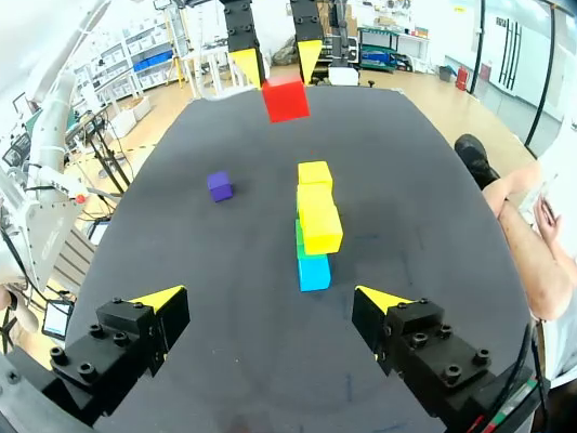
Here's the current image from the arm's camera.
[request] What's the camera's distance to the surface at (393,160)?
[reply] 37.0 centimeters
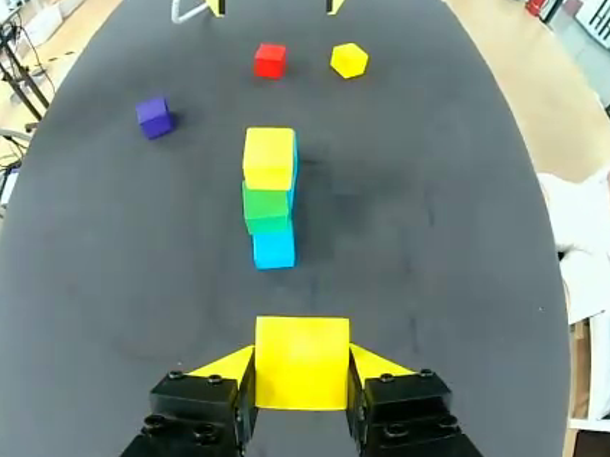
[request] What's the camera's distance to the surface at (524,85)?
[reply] 165.2 centimeters
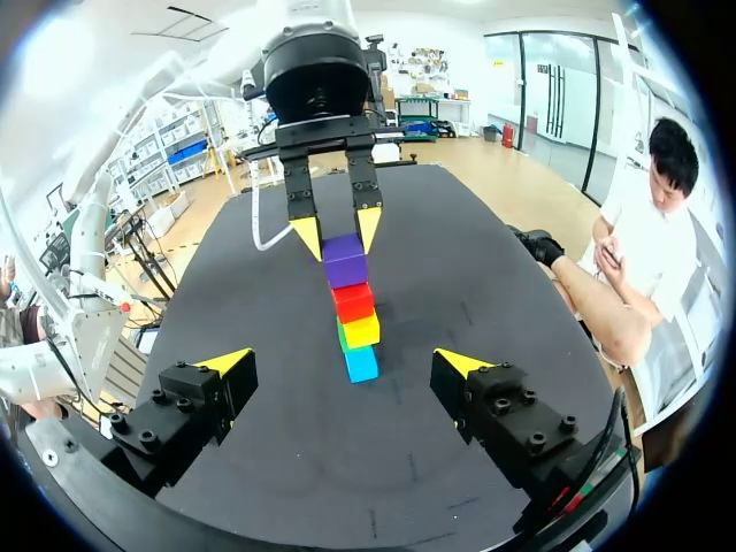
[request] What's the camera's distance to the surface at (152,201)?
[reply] 265.9 centimeters
